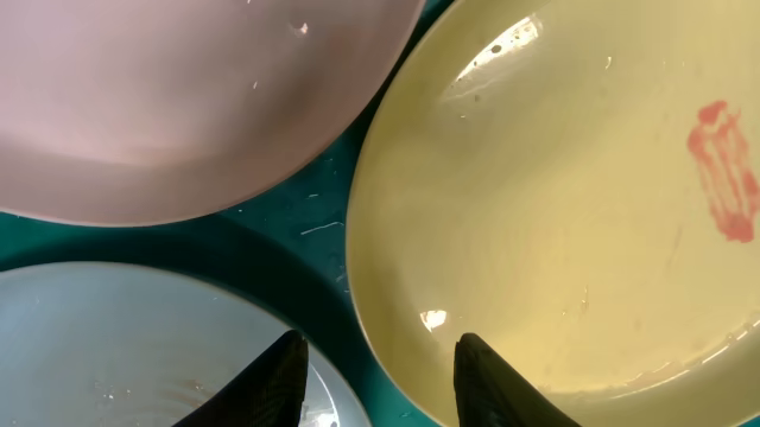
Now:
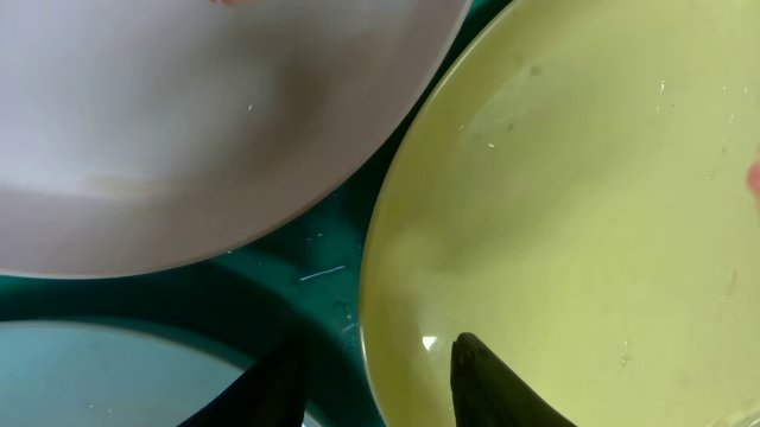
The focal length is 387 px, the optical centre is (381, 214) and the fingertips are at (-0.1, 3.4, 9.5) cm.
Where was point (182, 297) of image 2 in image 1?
[199, 247]
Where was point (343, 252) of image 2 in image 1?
[337, 209]
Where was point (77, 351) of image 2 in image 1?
[119, 290]
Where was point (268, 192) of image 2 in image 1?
[270, 155]
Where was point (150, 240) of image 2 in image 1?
[175, 196]
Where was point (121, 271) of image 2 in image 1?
[151, 220]
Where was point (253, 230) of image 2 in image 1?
[256, 186]
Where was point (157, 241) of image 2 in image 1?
[180, 197]
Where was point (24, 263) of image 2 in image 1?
[71, 213]
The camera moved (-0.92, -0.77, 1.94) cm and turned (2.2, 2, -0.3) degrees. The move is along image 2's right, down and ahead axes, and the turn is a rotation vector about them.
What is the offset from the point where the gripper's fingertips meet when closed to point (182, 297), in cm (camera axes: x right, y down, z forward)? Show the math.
Same point in image 1: (199, 247)
Lens distortion: small
Without the rotation = (199, 247) rotated by (-2.2, -2, 0.3) degrees = (181, 262)
Disparity in y = 262 − 297 = -35 px
Pixels from centre = 262 − 214 = 48 px
Depth = (focal length × move down − pixels from centre × move ahead) / disparity = (387 × (-0.77) − 48 × 1.94) / (-35) = (-297.99 − 93.12) / (-35) = -391.11 / (-35) = 11.2 cm
Right of the camera = (x − centre x) × depth / focal length = (182 − 381) × 11.2 / 387 = -5.8 cm
Down from the camera = (y − centre y) × depth / focal length = (297 − 214) × 11.2 / 387 = 2.4 cm
Offset = (right, down, depth) − fingertips = (-5.8, 2.4, 11.2) − (-0.1, 3.4, 9.5) = (-5.7, -1.0, 1.7) cm
Between the fingers? no
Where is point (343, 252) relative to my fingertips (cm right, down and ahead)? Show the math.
Same point in image 1: (337, 209)
Lens distortion: small
Without the rotation = (337, 209) rotated by (-2.2, -2, 0.3) degrees = (323, 224)
Disparity in y = 224 − 252 = -28 px
Pixels from centre = 224 − 214 = 10 px
Depth = (focal length × move down − pixels from centre × move ahead) / disparity = (387 × (-0.77) − 10 × 1.94) / (-28) = (-297.99 − 19.4) / (-28) = -317.39 / (-28) = 11.3 cm
Right of the camera = (x − centre x) × depth / focal length = (343 − 381) × 11.3 / 387 = -1.1 cm
Down from the camera = (y − centre y) × depth / focal length = (252 − 214) × 11.3 / 387 = 1.1 cm
Offset = (right, down, depth) − fingertips = (-1.1, 1.1, 11.3) − (-0.1, 3.4, 9.5) = (-1.0, -2.3, 1.8) cm
Between the fingers? no
